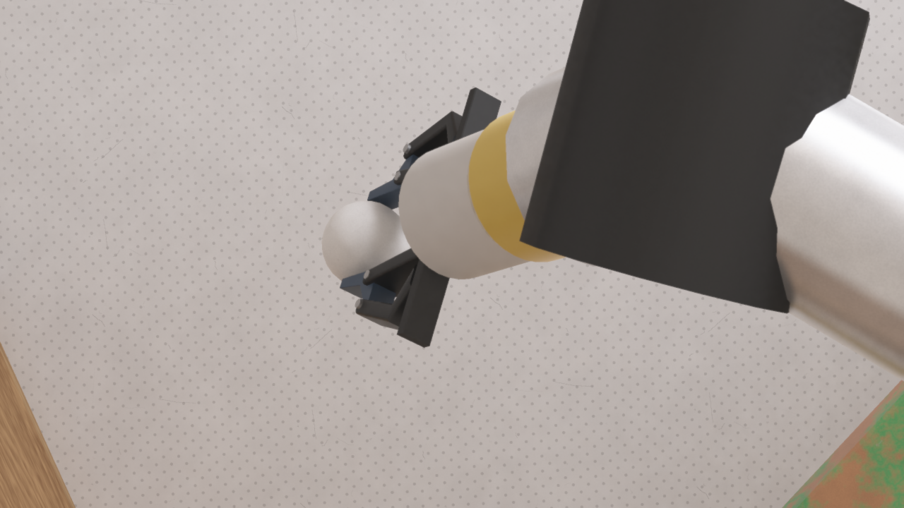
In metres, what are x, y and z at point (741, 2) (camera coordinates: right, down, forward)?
(0.105, -0.091, 0.761)

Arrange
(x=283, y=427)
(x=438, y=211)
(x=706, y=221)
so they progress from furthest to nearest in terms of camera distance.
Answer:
(x=283, y=427) > (x=438, y=211) > (x=706, y=221)

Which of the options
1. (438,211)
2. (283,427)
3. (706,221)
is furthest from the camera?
(283,427)

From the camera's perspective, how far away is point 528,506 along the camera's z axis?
1.946 metres

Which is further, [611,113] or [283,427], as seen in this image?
[283,427]

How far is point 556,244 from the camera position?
0.786m

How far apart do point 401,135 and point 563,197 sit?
1.148 m

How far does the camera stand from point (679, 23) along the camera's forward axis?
76.5 cm

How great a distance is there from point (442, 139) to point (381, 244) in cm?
5.9

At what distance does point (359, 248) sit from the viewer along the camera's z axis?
1007mm

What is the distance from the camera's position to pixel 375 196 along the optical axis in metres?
1.027

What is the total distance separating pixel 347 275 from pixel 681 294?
37.66 inches

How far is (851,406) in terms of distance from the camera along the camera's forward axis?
6.367 feet

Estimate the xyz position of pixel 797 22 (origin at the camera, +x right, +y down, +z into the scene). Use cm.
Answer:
(12.6, -8.4, 76.5)

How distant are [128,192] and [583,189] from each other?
120.3 centimetres

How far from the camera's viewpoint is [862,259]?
0.769 metres

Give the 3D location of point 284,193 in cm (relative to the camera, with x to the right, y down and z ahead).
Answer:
(-15.3, -5.5, 193.1)

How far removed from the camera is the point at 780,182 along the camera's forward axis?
77.2 centimetres

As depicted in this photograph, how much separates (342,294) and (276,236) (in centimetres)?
8.0

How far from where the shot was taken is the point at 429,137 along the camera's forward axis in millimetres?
998

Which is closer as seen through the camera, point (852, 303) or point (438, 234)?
point (852, 303)

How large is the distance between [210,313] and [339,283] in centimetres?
12.2
